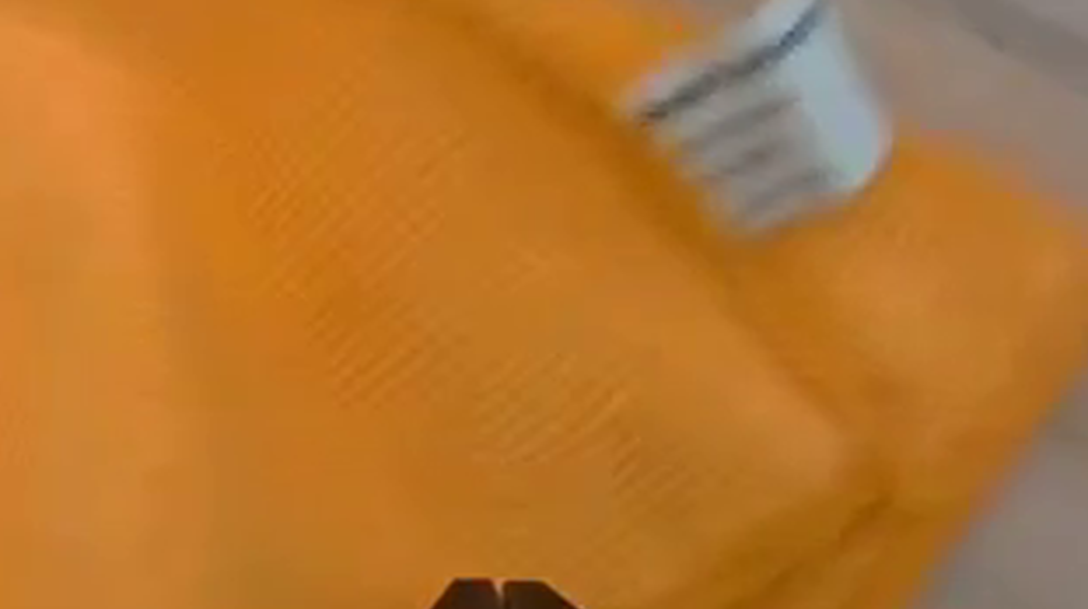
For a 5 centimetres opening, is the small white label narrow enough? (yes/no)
yes
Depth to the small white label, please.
roughly 11.9 centimetres
